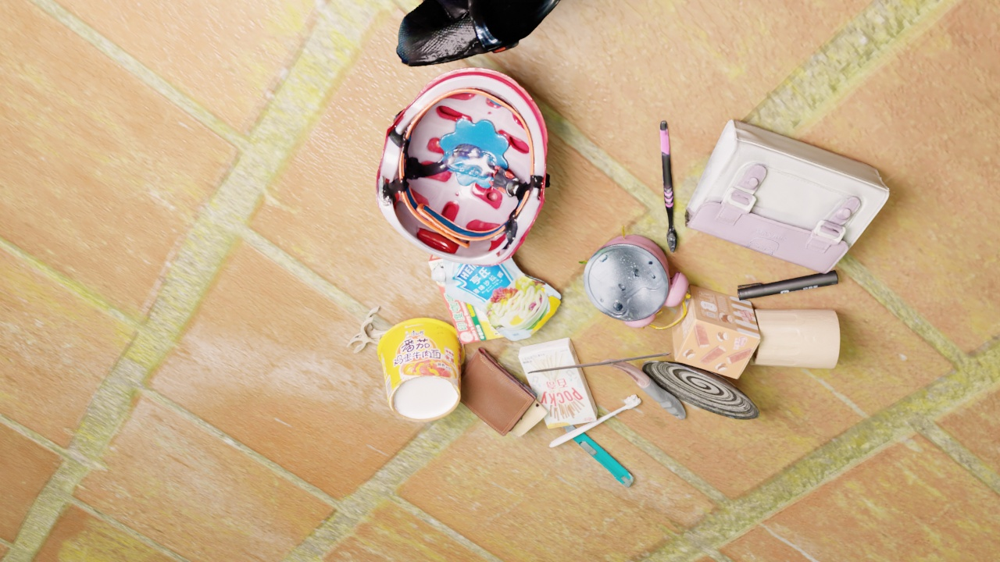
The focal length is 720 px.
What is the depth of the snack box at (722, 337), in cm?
101.5
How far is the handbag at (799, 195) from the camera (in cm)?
90.0
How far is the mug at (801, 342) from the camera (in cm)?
102.4
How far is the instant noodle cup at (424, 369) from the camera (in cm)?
110.9
